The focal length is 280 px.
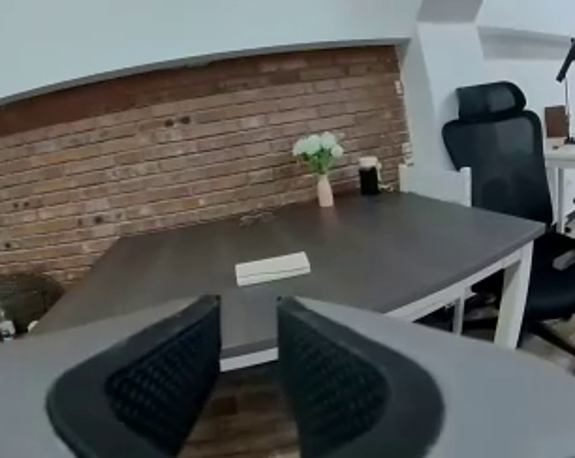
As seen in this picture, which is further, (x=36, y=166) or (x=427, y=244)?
(x=36, y=166)

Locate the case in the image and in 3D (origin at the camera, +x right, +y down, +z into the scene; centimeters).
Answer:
(271, 267), at (-3.5, 8.7, 64.7)

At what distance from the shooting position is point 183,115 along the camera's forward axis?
1.03 metres

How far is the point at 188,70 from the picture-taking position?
987mm

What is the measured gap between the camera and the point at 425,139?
4.035ft

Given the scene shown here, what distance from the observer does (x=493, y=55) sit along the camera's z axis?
1.28m

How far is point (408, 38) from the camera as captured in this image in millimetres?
1059

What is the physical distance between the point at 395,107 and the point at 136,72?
118.9cm

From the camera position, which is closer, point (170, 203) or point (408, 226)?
point (408, 226)

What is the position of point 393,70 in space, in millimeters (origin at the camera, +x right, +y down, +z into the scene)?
(545, -746, 1220)

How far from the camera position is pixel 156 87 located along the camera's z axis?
0.97m

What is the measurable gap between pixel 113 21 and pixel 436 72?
1375 mm

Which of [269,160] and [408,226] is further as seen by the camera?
[269,160]

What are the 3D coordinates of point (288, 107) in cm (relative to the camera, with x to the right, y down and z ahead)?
(1.3, -51.4, 113.9)

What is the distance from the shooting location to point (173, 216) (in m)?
1.14

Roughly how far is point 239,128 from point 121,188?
0.56 metres

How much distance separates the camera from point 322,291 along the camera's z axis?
56.9 centimetres

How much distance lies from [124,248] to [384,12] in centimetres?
145.7
